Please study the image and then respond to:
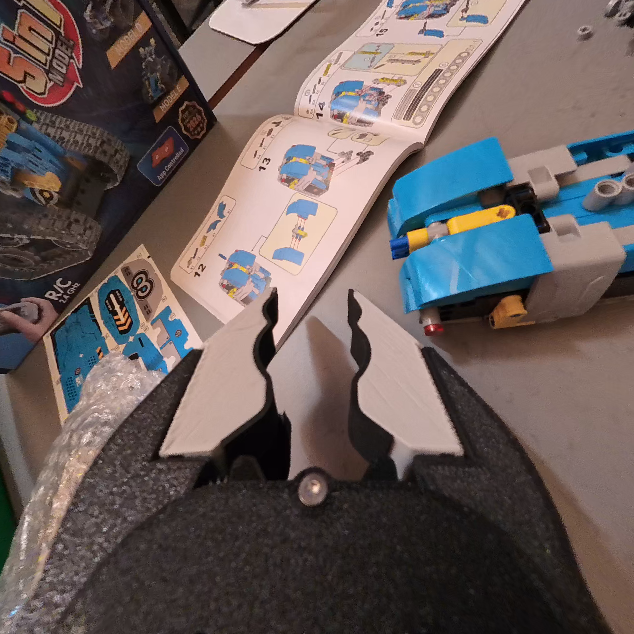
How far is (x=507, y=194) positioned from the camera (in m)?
0.110

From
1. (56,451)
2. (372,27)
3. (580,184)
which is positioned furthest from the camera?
(372,27)

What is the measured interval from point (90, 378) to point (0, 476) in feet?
0.437

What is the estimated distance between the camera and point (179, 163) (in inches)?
10.81

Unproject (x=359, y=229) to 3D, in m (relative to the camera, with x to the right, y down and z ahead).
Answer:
(0.029, -0.060, 0.182)

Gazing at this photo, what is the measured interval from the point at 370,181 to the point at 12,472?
346 mm

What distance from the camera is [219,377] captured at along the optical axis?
0.081 metres

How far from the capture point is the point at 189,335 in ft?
0.654

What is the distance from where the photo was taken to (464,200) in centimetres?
10.9

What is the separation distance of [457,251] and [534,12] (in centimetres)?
24.6

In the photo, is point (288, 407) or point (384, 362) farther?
point (288, 407)

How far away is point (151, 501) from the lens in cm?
5.3

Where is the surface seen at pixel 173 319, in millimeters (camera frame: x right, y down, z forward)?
(-113, 2, 209)

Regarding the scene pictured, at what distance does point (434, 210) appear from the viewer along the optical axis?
113mm

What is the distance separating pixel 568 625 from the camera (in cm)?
3.8

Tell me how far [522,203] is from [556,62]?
16.4 cm

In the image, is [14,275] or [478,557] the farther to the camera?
[14,275]
